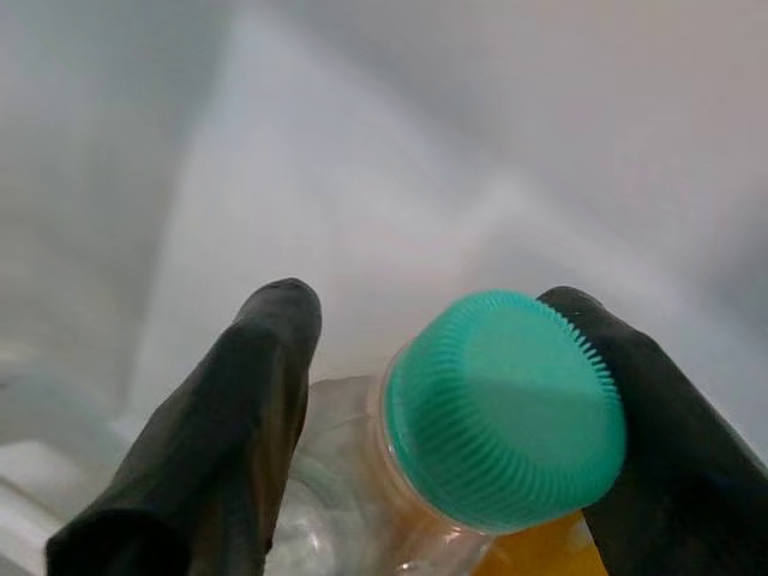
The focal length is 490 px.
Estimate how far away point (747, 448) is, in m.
0.062
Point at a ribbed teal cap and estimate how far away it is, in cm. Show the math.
Position in the image: (505, 419)
Edge pixels: (459, 301), (543, 519)
Size in pixels = √((543 − 459)² + (519 − 301)²) = 234 px
Actual size ≈ 3.2 cm
Distance from the camera = focal length × actual size ÷ size in pixels = 490 × 3.2 ÷ 234 = 6.7 cm
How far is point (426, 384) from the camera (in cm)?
6.7
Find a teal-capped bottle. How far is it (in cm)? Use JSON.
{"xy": [486, 435], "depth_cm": 6.2}
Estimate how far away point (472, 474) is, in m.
0.063
